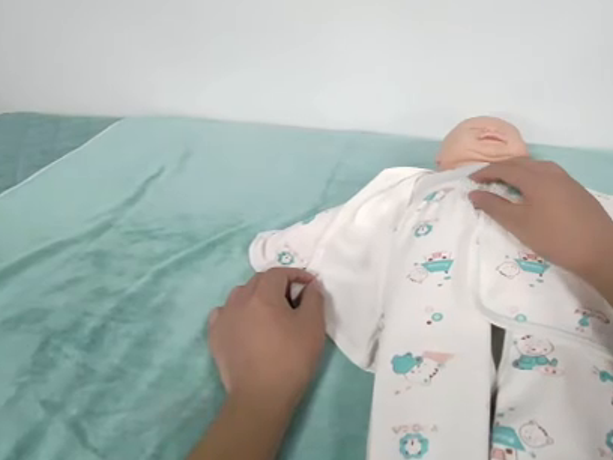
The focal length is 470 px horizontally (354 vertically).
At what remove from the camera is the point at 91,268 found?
561mm

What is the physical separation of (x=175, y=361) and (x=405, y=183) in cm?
26.7

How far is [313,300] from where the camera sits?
1.449 ft

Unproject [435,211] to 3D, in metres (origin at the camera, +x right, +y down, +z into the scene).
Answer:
(0.107, -0.018, 0.392)

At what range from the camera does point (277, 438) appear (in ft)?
1.22

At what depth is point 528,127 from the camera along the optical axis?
2.069 ft

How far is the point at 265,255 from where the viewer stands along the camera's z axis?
49.0 centimetres

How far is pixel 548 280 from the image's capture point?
318mm

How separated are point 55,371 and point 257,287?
6.96 inches

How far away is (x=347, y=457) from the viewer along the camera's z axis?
1.219 feet

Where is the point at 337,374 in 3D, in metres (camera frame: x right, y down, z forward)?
(0.028, 0.139, 0.407)

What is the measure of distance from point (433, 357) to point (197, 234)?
321 millimetres

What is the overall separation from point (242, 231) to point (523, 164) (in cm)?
31.2

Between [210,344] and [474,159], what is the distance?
31.4 centimetres

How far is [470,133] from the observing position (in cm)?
46.2

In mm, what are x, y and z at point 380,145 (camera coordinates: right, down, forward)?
(100, -151, 638)

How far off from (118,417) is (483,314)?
0.28 meters

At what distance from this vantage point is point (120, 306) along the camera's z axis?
1.663ft
